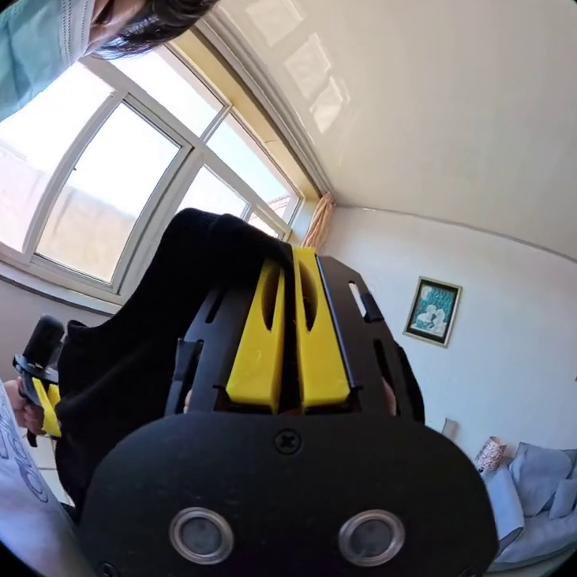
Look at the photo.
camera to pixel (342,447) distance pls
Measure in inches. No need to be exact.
2 inches
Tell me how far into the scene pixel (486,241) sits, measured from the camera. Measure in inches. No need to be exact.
77 inches
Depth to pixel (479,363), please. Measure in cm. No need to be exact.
166 centimeters
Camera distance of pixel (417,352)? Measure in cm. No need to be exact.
198 centimeters
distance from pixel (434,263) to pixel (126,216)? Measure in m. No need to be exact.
2.90 meters
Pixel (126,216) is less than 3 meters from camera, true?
Yes
